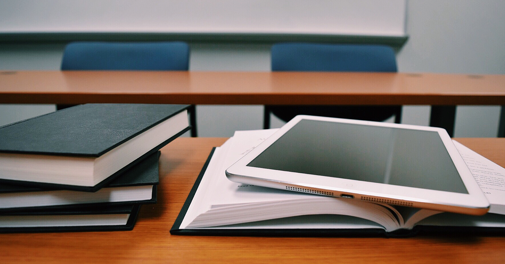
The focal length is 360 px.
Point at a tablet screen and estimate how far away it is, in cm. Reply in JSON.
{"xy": [363, 154], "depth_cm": 29.6}
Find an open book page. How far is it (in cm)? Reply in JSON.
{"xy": [267, 199], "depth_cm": 24.7}
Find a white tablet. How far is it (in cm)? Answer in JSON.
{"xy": [365, 164], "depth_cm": 27.7}
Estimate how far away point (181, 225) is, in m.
0.26
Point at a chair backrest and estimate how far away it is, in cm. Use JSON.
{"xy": [126, 56], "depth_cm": 108.4}
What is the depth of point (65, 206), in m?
0.25
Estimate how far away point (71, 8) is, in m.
1.46
